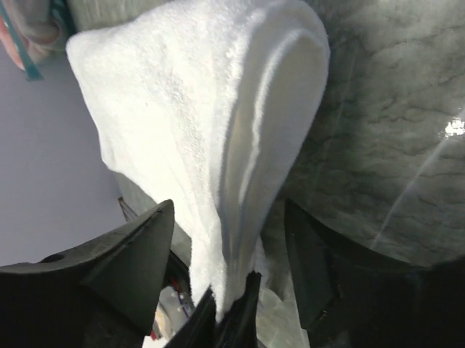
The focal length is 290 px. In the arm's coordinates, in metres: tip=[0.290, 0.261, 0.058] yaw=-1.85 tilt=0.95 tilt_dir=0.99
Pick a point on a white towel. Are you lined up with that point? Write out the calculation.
White towel: pixel (236, 116)
Going straight down, the gripper lands at: (288, 177)
Error right in the image ≈ 0.011 m, after correcting for the viewing angle (in raw pixels, the point is left of the landing spot)
Error up in the image ≈ 0.056 m
Image right, in the arm's axes = (cos(yaw), sin(yaw)) = (cos(-1.85), sin(-1.85)) = (-0.276, -0.961)
Image up, in the arm's axes = (-sin(yaw), cos(yaw)) = (0.961, -0.276)
Move = error right · image right + error up · image up = 0.011 · (-0.276, -0.961) + 0.056 · (0.961, -0.276) = (0.051, -0.026) m
Target = tip + move = (0.290, 0.261) + (0.051, -0.026) = (0.341, 0.235) m
Length of the move = √(0.051² + (-0.026)²) = 0.057 m
Lined up (within 0.02 m)? 0.057 ≥ 0.02, so no
